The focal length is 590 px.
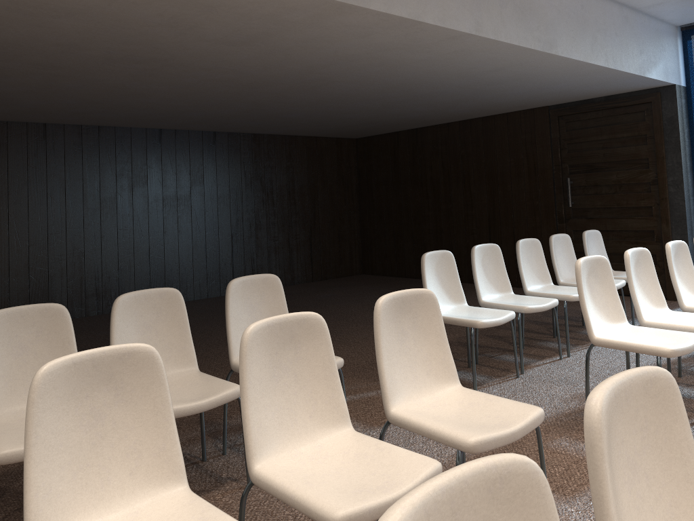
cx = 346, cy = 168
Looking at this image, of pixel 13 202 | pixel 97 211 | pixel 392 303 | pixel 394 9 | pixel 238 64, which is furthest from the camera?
pixel 97 211

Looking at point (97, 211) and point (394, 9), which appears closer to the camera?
point (394, 9)

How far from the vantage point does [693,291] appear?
4.30m

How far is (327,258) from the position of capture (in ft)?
33.5

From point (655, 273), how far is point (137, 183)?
21.2 feet

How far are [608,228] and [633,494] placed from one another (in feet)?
22.1

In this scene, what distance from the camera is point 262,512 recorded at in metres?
2.50

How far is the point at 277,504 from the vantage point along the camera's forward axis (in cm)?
256

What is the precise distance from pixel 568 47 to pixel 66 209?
6163 mm

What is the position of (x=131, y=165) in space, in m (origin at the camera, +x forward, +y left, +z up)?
(8.10, 2.94, 0.04)

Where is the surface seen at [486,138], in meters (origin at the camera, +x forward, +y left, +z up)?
(8.69, -2.04, 0.44)

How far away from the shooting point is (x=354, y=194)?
35.2 feet

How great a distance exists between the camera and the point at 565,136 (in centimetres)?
780

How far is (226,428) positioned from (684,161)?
5964mm

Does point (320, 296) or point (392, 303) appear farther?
point (320, 296)

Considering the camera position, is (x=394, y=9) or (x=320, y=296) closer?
(x=394, y=9)

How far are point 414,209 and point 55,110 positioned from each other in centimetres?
554

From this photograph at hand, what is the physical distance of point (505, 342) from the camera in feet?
17.0

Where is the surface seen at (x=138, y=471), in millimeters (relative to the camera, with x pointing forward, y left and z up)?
(1691, 593, -862)

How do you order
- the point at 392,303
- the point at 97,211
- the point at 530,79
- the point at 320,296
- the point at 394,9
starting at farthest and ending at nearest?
the point at 320,296 > the point at 97,211 > the point at 530,79 > the point at 394,9 > the point at 392,303

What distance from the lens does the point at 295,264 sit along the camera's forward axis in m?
9.76

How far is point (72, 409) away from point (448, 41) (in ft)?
11.9

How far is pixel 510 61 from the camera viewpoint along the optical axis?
524 centimetres
